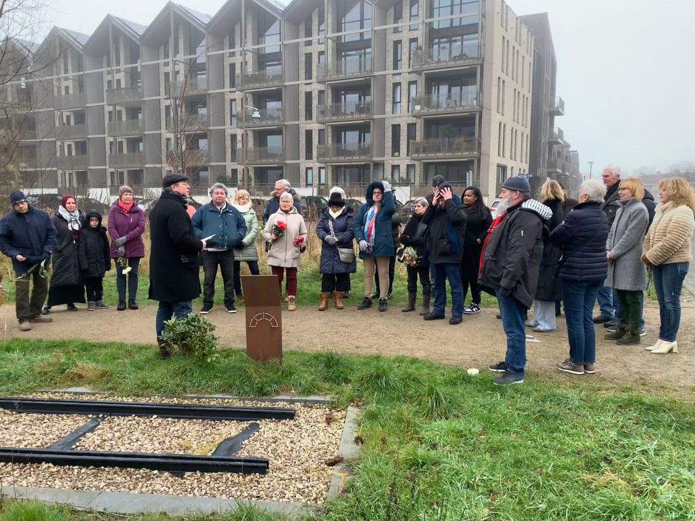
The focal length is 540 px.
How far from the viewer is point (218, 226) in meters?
8.91

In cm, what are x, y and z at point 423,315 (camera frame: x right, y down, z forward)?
(123, 90, 880)

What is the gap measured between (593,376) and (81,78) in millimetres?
60409

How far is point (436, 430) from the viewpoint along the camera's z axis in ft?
14.4

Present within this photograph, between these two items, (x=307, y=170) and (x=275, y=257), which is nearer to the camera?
(x=275, y=257)

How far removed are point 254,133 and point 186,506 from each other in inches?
1812

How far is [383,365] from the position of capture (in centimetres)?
572

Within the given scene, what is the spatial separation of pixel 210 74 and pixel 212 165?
798 centimetres

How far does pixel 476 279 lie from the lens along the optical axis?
29.0ft

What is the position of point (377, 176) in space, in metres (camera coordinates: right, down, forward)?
(2.35, -6.52, 42.06)

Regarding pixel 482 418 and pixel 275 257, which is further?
pixel 275 257

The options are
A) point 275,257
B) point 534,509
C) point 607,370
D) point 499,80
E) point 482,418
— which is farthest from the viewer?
point 499,80

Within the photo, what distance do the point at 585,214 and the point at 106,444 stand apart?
513cm

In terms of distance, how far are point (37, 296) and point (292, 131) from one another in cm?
3827

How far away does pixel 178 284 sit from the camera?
21.0ft

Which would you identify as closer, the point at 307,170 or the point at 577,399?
the point at 577,399

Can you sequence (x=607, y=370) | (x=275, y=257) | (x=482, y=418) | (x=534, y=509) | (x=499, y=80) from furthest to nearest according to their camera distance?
(x=499, y=80), (x=275, y=257), (x=607, y=370), (x=482, y=418), (x=534, y=509)

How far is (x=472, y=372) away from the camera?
5.80m

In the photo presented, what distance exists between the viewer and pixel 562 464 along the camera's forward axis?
12.3 ft

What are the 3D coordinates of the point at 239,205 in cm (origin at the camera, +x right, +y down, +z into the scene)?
(-197, -99, 983)

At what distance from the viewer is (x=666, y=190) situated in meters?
6.52

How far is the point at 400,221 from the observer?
9391 millimetres

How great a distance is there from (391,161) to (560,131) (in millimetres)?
29020
